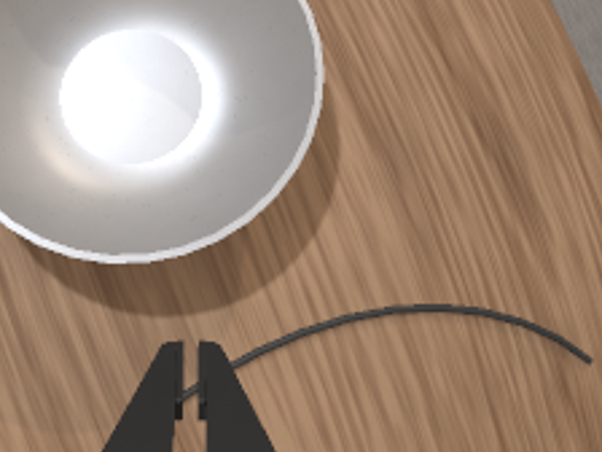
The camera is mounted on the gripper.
Question: At what distance from the camera does the bowl at (127, 79) appear?
A) 26.4 centimeters B) 49.2 centimeters C) 91.6 centimeters
Answer: A) 26.4 centimeters

Question: What's the straight distance from point (81, 125) over to the bowl at (127, 79)?
A) 5.7 centimeters B) 0.8 centimeters C) 1.6 centimeters D) 3.0 centimeters
Answer: D) 3.0 centimeters

Question: Camera distance of point (81, 125)?
A) 43.2 centimeters B) 25.8 centimeters C) 121.5 centimeters D) 72.4 centimeters
Answer: B) 25.8 centimeters

Question: I need to know: is point (525, 235) nearer the camera than point (90, 289) is?
A) Yes B) No
Answer: B) No

Question: What is the depth value of point (318, 361)?
A) 213.9 centimeters B) 107.9 centimeters C) 27.5 centimeters D) 54.5 centimeters
Answer: C) 27.5 centimeters

Question: Quick one: depth of point (288, 310)?
A) 14.9 centimeters B) 8.1 centimeters C) 4.4 centimeters D) 27.4 centimeters
Answer: D) 27.4 centimeters

Question: Quick one: depth of point (576, 421)?
A) 30.3 centimeters B) 16.0 centimeters
Answer: A) 30.3 centimeters

